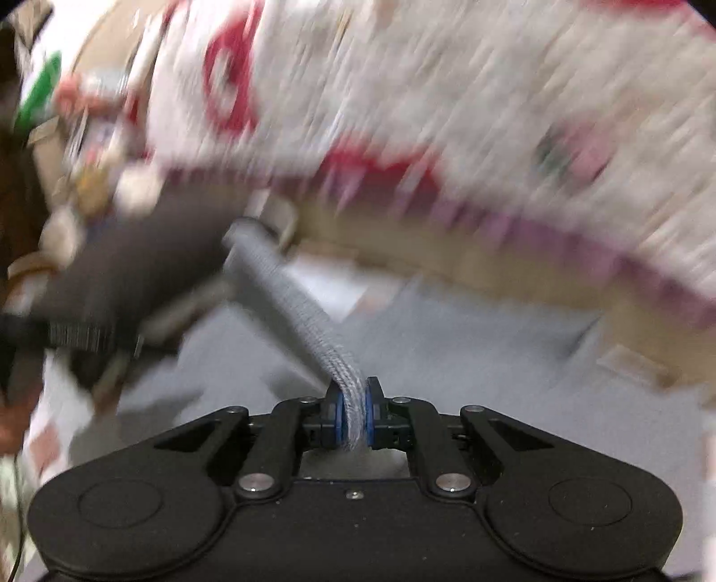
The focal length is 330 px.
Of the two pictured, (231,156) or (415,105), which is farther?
(231,156)

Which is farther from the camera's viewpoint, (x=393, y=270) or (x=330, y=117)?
(x=393, y=270)

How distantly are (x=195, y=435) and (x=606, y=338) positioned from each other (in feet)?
1.281

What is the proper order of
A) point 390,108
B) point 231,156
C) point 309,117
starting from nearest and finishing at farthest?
point 390,108, point 309,117, point 231,156

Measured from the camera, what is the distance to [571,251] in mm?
273

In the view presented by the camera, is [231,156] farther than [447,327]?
Yes

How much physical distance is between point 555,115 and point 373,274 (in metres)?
0.308

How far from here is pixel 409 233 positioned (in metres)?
0.397

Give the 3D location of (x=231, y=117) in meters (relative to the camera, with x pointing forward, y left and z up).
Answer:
(0.470, 0.206, 0.337)

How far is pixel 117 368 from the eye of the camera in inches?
10.82

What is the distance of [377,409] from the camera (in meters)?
0.103

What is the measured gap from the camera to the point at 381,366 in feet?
1.046

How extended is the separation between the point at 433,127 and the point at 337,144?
0.408 feet

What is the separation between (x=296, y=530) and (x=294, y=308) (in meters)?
0.110

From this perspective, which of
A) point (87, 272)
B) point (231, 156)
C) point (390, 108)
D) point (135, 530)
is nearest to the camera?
point (135, 530)

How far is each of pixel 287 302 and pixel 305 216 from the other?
37.4 cm

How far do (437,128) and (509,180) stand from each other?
0.292 ft

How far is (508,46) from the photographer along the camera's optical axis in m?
0.201

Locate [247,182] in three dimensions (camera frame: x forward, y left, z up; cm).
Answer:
(50.6, 17.5, 22.1)

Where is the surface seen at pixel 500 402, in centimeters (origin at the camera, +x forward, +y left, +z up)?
(26.5, -12.7, -7.4)

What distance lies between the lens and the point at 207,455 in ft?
0.212

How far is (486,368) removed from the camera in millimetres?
304

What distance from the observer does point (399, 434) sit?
0.092 m
